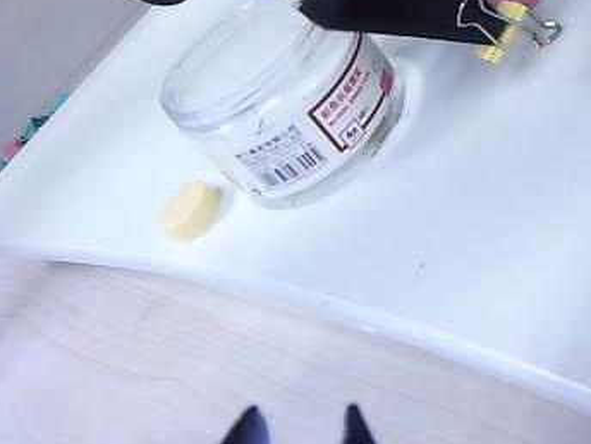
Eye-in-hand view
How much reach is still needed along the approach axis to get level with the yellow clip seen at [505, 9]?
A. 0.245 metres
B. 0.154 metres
A. 0.245 metres
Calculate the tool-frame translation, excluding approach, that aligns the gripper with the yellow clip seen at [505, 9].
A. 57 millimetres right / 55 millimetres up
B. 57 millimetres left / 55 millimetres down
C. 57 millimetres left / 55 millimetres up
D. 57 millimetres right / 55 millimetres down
D. 57 millimetres right / 55 millimetres down
